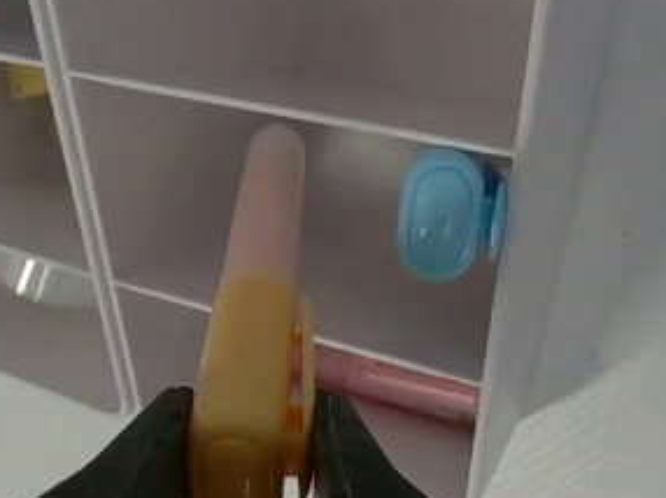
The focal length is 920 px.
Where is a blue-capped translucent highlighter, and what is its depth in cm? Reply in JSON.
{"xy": [450, 215], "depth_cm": 15.8}
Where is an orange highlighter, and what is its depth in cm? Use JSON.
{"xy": [250, 417], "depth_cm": 13.1}
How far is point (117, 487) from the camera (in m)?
0.10
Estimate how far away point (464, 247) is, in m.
0.16
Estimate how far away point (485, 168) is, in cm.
15.9
